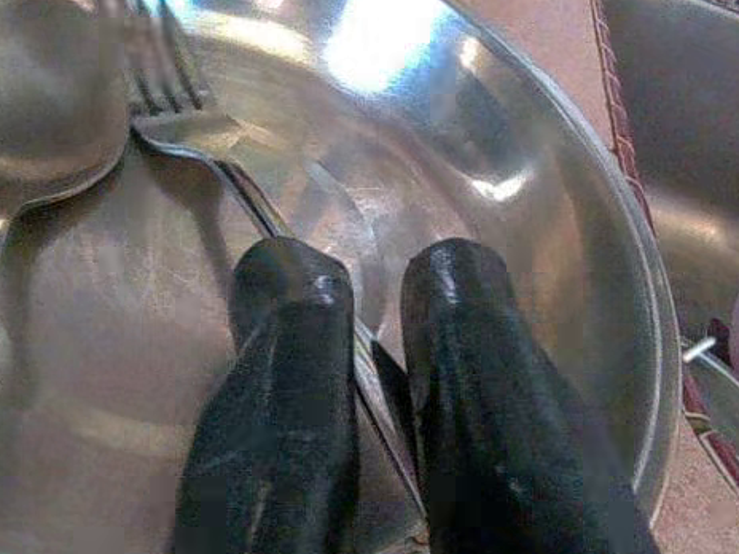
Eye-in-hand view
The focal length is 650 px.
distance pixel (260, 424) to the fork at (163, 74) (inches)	4.8
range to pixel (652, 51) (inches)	14.2
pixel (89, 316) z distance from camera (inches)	5.0
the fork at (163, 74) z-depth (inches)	6.2
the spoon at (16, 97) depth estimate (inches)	4.8
